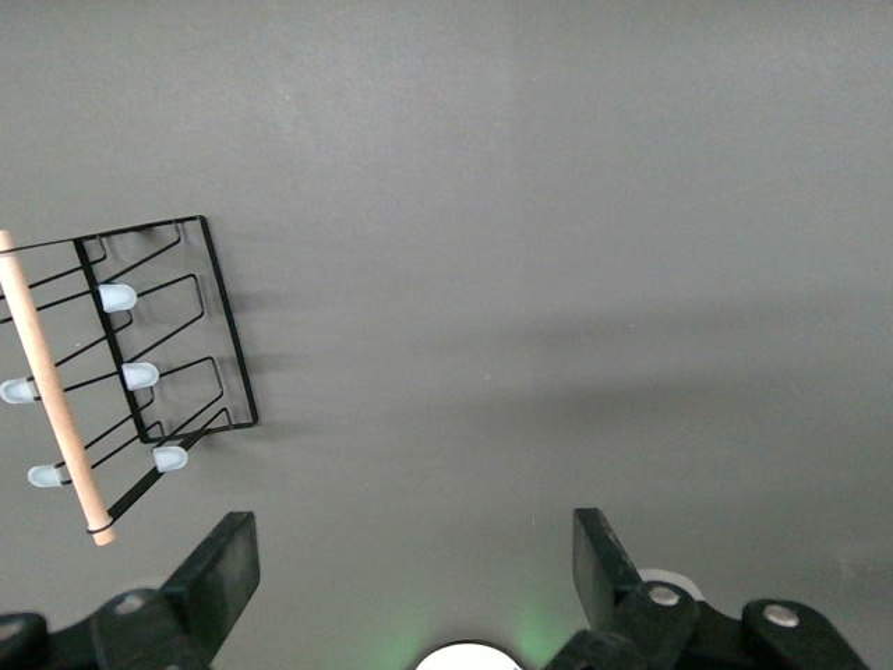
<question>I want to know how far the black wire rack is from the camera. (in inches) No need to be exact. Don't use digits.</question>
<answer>twenty-two inches</answer>
